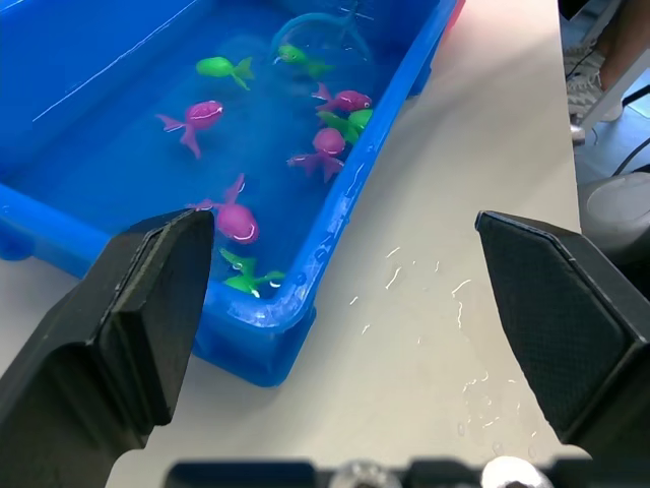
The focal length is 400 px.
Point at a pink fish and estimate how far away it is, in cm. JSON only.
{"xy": [328, 142], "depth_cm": 23.8}
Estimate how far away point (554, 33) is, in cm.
40.8
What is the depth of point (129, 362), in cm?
6.0
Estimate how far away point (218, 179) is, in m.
0.22
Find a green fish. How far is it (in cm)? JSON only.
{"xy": [210, 66], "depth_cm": 25.8}
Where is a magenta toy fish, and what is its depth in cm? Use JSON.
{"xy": [348, 101], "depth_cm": 26.3}
